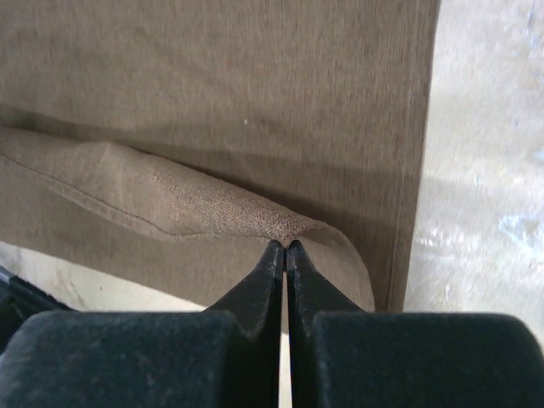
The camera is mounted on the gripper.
the spot at [161, 294] or the spot at [456, 46] farther away = the spot at [161, 294]
farther from camera (the spot at [417, 254] vs the spot at [212, 170]) = the spot at [212, 170]
depth at the spot at [171, 198] = 0.273 m
nearer to lens (the spot at [126, 87] / the spot at [366, 391]) = the spot at [366, 391]
Euclidean the spot at [417, 254]–the spot at [212, 170] = 0.152 m
point-to-point distance the spot at [126, 87]–the spot at [171, 198] = 0.099 m
true distance the spot at [161, 294] to the spot at [456, 46] = 0.308 m
